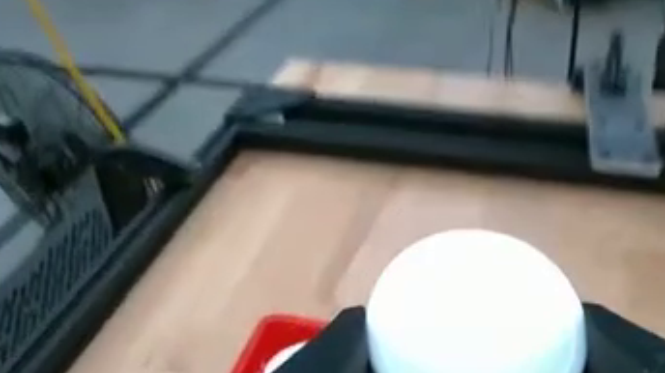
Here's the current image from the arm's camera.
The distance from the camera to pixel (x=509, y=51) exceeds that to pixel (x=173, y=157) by 218.7 cm.
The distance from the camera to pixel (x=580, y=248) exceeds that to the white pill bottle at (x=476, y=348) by 31.1 cm.
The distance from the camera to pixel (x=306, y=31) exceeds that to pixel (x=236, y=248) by 251.1 cm.
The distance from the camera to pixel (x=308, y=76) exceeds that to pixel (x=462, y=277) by 53.7 cm.
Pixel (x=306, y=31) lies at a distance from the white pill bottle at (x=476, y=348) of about 294.3 cm.
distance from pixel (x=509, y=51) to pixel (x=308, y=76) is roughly 221.6 cm
